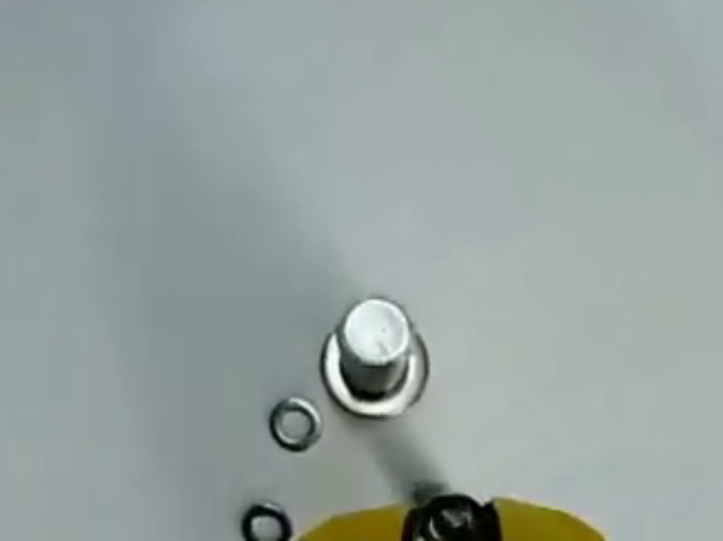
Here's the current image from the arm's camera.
Operator: Next: depth of point [291, 32] minus depth of point [196, 455].
Robot: approximately 74 millimetres
Operator: What is the distance between the camera and point [673, 513]?
Robot: approximately 146 millimetres
Operator: Tell me the distance from the viewpoint to point [76, 535].
Robot: approximately 145 millimetres
Operator: what is distance between point [196, 455] and point [673, 513]
Robot: approximately 195 millimetres
Operator: Point [630, 116] is how far from the camera?
Robot: approximately 217 millimetres
Operator: How far back from the lens is point [316, 189]?
Robot: approximately 197 millimetres
Operator: depth of point [524, 462]
Robot: approximately 157 millimetres
Operator: Give me the direct distance from point [316, 189] to point [76, 535].
Robot: approximately 180 millimetres
